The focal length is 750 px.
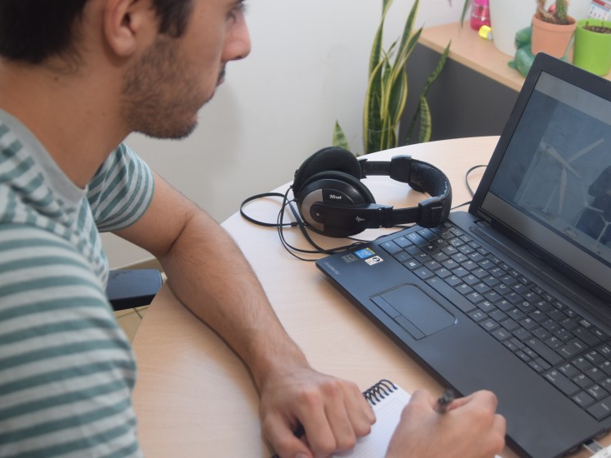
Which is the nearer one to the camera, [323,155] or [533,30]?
[323,155]

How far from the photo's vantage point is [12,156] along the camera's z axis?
0.68 meters

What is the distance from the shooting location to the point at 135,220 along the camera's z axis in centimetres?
107

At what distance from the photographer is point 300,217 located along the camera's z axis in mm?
1185

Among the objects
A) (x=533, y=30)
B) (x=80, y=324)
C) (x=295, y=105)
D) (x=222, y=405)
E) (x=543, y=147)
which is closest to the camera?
(x=80, y=324)

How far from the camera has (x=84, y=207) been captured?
84 centimetres

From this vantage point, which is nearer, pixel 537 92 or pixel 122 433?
pixel 122 433

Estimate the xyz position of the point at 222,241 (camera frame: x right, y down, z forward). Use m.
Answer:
(-0.12, 0.02, 1.09)

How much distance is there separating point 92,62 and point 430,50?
5.30 feet

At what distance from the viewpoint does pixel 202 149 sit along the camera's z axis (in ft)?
7.21

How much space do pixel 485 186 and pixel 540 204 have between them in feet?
0.34

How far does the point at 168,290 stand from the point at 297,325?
0.21m

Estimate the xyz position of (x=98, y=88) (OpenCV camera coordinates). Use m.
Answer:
(-0.21, -0.14, 0.76)

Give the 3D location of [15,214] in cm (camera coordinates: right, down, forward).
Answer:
(-25, -1, 64)

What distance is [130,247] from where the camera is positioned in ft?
7.52

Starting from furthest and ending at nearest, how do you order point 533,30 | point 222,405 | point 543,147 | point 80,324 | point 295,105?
point 295,105
point 533,30
point 543,147
point 222,405
point 80,324

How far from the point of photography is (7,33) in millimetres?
728

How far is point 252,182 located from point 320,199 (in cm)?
128

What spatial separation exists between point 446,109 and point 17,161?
5.62 feet

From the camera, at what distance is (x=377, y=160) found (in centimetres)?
130

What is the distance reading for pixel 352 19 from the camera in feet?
7.28

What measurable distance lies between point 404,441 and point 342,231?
43 centimetres

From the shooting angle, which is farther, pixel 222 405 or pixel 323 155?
pixel 323 155
